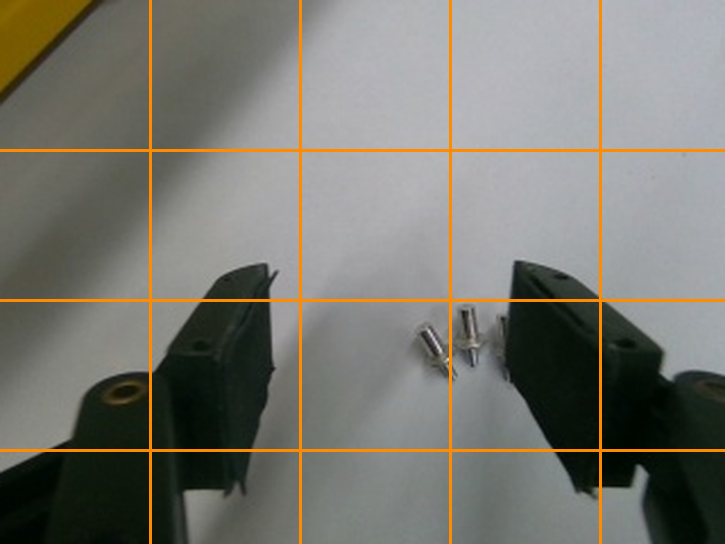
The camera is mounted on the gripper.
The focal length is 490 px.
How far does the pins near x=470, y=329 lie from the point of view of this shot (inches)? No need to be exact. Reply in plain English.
Approximately 5 inches.
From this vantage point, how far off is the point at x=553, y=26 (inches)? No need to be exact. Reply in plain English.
I'd estimate 6 inches.
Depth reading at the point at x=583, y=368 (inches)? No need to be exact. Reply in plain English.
Depth: 3 inches.
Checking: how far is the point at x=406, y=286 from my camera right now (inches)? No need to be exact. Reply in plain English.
The point at x=406, y=286 sits about 6 inches away.
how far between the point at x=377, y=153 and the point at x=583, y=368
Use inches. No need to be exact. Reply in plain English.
Looks like 4 inches.
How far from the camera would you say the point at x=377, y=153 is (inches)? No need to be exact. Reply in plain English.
About 6 inches.
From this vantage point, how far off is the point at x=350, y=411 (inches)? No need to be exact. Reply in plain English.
5 inches.
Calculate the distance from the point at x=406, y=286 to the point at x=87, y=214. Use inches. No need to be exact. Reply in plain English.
Around 4 inches, point to point.
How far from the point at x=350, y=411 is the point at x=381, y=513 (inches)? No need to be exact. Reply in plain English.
About 1 inch, straight-line.
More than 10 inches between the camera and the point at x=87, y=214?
no
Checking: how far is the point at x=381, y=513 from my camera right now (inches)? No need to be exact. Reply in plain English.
I'd say 5 inches.
